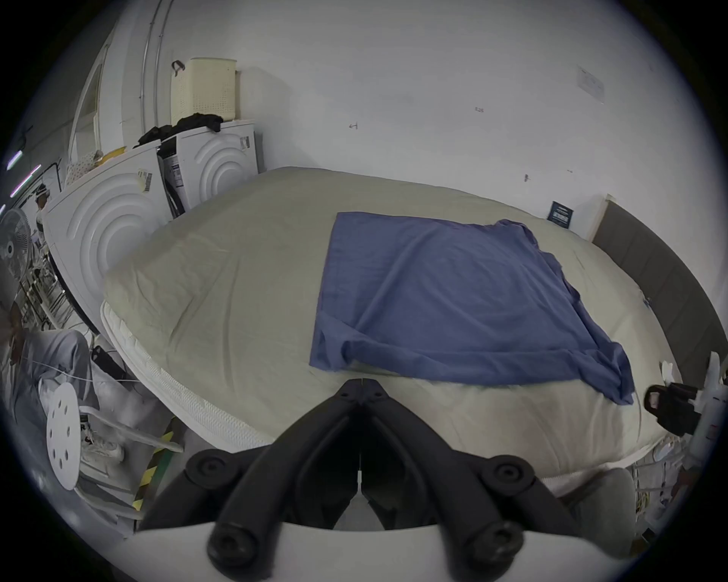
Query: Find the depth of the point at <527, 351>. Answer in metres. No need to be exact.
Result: 0.26 metres
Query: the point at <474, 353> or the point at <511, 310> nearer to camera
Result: the point at <474, 353>
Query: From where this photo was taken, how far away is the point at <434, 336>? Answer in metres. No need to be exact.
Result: 0.28 metres
